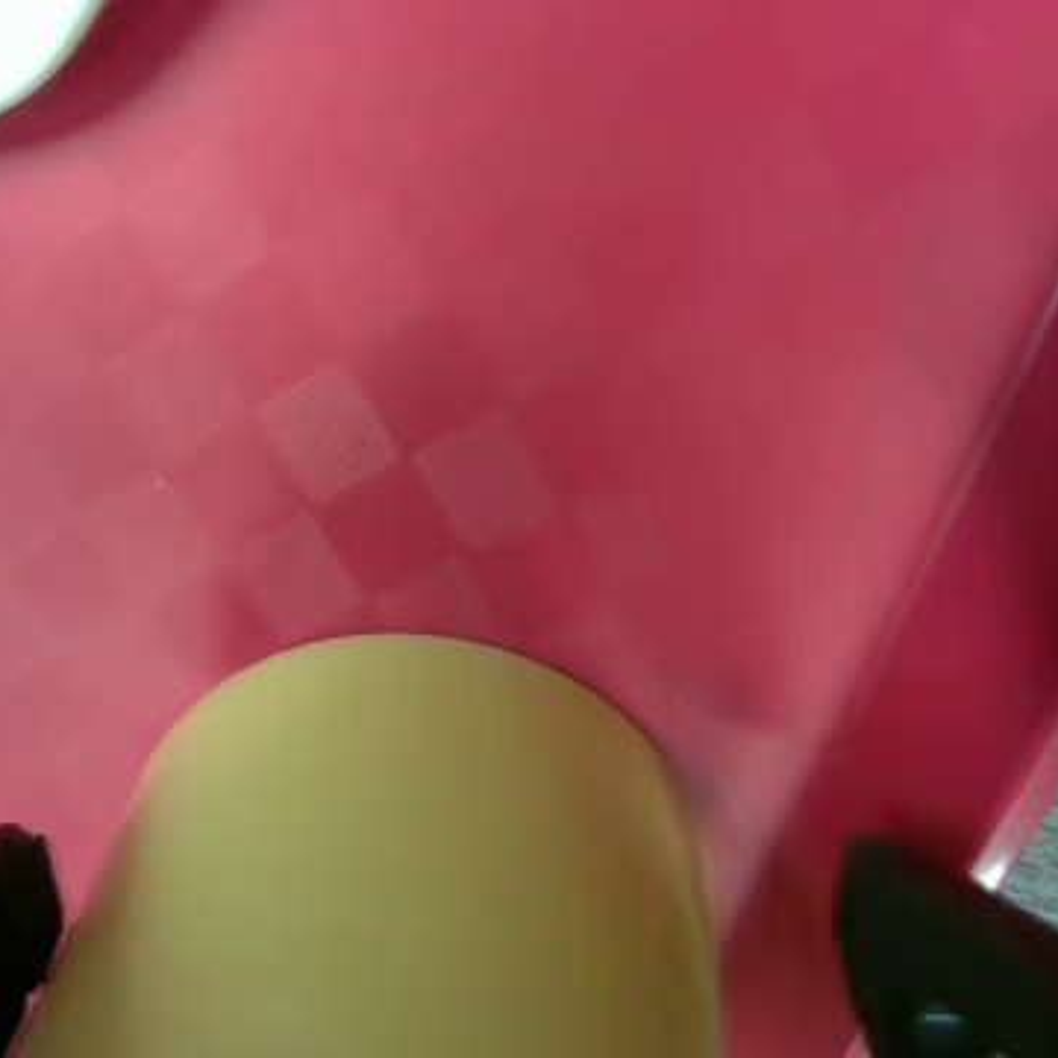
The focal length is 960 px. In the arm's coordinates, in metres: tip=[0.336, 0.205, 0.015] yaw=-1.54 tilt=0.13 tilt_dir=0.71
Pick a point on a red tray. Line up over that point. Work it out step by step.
Red tray: at (706, 348)
Where the gripper would land: (461, 753)
Error right in the image ~ 0.025 m
Error up in the image ~ 0.050 m
Image right, in the arm's axes = (cos(yaw), sin(yaw)) = (cos(-1.54), sin(-1.54)) = (0.031, -1.000)
Image up, in the arm's axes = (-sin(yaw), cos(yaw)) = (1.000, 0.031)
Move = error right * image right + error up * image up = 0.025 * (0.031, -1.000) + 0.050 * (1.000, 0.031) = (0.051, -0.023) m
New position = tip + move = (0.336, 0.205) + (0.051, -0.023) = (0.387, 0.182) m
Distance to move = sqrt(0.051**2 + (-0.023)**2) = 0.056 m
Lined up before moving (within 0.02 m)? 0.056 >= 0.02, so no
